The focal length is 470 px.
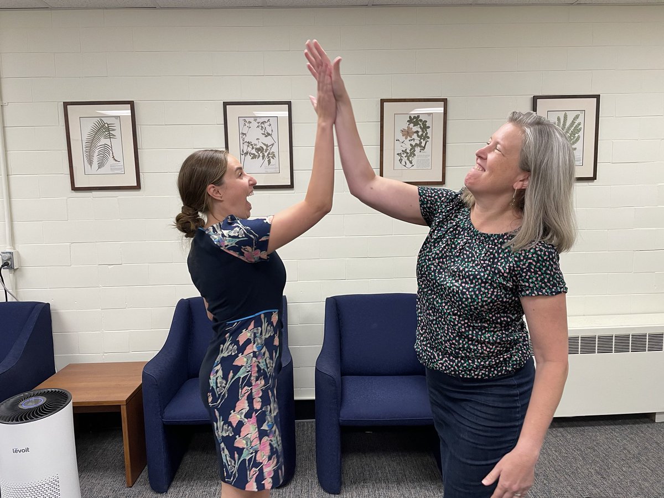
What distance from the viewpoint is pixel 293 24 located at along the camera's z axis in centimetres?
288

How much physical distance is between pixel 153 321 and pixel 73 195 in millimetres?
943

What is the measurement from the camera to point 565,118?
2.99m

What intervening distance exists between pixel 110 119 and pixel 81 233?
0.75m

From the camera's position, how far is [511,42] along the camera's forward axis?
2953 mm

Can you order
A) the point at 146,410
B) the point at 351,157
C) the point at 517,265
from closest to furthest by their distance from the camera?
the point at 517,265 → the point at 351,157 → the point at 146,410

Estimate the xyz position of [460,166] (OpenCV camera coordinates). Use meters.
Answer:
(0.83, -0.54, 3.04)

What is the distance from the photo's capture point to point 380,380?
2734 millimetres

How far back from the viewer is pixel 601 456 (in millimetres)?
2689

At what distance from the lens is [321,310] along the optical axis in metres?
3.12

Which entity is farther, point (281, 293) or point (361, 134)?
point (361, 134)

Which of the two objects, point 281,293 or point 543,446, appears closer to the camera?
point 281,293

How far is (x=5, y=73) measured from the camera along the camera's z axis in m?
2.84

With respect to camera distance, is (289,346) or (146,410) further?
(289,346)

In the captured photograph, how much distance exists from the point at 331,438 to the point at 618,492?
1482 mm

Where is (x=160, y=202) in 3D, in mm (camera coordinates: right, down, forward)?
(-1101, -300, 2986)

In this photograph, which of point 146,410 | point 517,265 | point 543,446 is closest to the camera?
point 517,265

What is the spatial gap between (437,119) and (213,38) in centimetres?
148

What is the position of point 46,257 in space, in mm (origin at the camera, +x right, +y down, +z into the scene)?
(-1826, 51, 2979)

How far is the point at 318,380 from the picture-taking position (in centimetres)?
237

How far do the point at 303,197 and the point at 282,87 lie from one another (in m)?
0.70

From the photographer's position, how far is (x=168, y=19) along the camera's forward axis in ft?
9.37

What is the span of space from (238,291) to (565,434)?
98.9 inches
